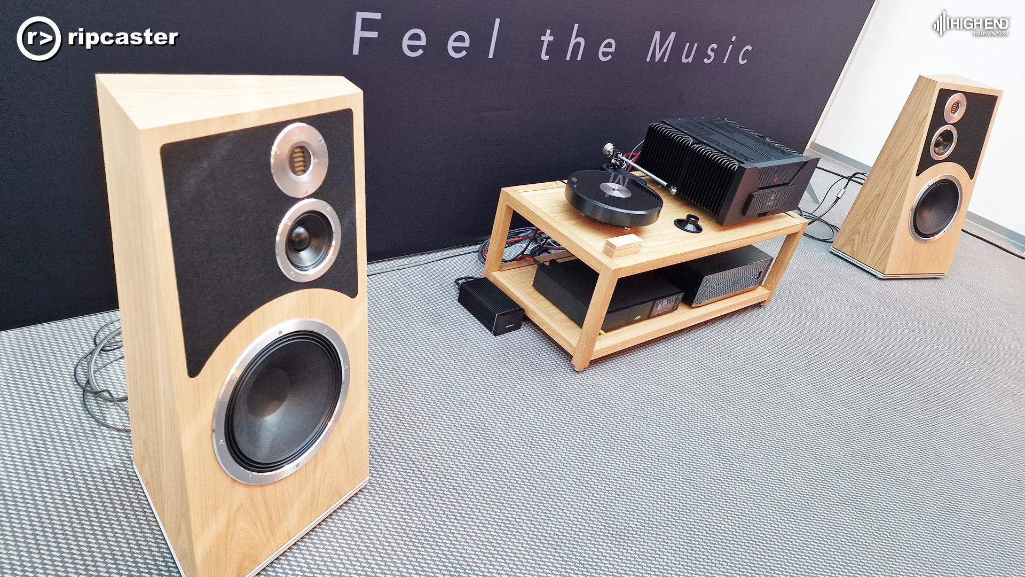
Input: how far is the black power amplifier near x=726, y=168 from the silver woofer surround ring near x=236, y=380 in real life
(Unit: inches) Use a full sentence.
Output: The Euclidean distance from the silver woofer surround ring near x=236, y=380 to the black power amplifier near x=726, y=168 measures 57.4 inches.
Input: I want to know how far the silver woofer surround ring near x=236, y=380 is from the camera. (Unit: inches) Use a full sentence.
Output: The distance between the lens and the silver woofer surround ring near x=236, y=380 is 45.7 inches.
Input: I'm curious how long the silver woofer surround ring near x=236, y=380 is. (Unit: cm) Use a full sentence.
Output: Tip to tip, the silver woofer surround ring near x=236, y=380 measures about 29.1 centimetres.
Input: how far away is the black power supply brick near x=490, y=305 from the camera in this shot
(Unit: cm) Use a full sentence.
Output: The z-distance from the camera to the black power supply brick near x=490, y=305 is 205.6 centimetres.
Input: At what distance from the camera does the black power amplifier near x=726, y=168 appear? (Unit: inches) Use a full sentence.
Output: Looking through the camera, the black power amplifier near x=726, y=168 is about 81.4 inches away.
